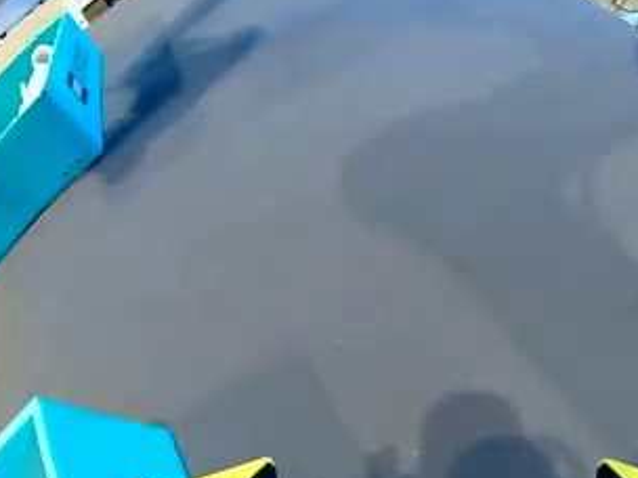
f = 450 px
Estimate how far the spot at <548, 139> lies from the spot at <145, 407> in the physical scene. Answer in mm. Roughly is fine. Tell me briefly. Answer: approx 433 mm
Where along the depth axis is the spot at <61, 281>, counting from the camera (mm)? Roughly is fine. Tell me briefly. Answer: Close to 487 mm.
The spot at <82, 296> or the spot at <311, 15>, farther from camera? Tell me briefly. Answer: The farther one is the spot at <311, 15>.
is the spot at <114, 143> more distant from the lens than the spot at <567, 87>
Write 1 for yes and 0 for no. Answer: 1
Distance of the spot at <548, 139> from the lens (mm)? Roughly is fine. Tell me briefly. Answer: Roughly 350 mm.
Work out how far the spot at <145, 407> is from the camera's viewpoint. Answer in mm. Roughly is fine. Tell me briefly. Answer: I'd say 362 mm.
